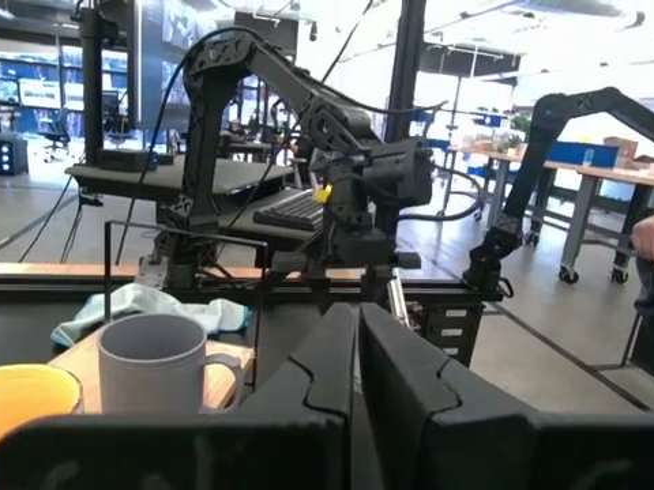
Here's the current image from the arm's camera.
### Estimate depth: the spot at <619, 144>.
3549 mm

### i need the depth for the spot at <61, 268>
797 mm

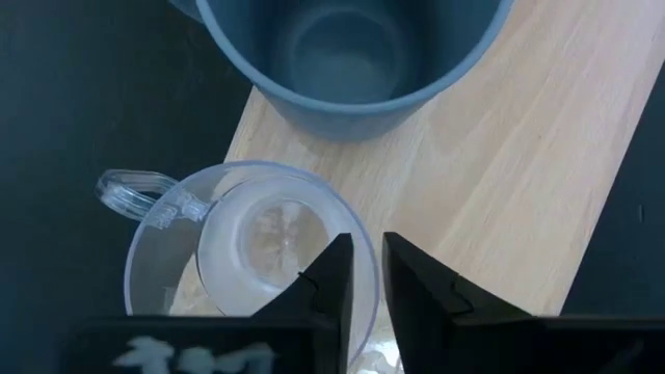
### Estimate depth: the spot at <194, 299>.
175 mm

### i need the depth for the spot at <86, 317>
222 mm

